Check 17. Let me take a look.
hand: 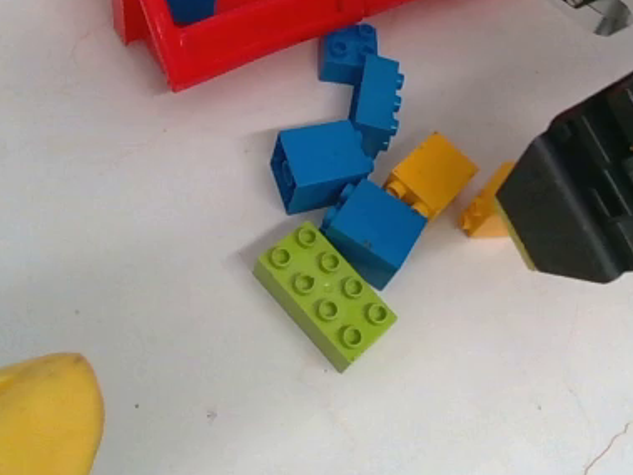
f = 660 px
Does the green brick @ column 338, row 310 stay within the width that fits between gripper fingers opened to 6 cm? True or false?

True.

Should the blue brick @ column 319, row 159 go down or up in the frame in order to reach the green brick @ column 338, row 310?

Down.

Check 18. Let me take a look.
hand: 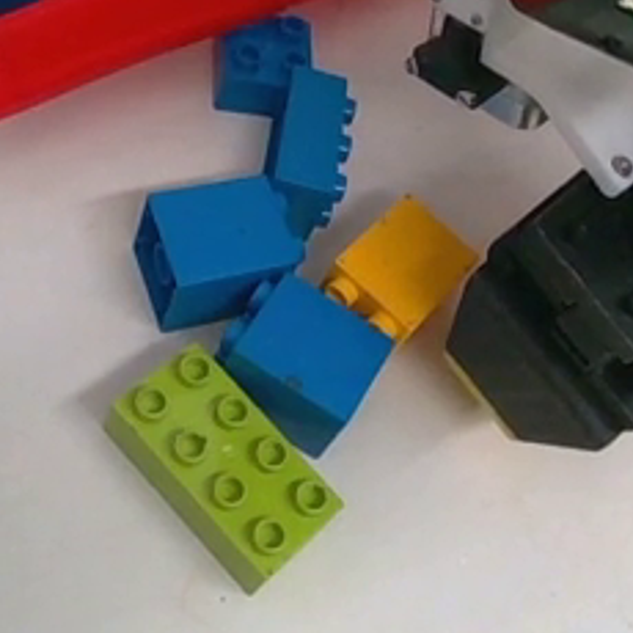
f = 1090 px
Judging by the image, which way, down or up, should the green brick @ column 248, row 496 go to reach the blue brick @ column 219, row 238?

Up.

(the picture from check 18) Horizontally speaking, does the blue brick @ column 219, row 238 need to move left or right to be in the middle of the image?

Right.

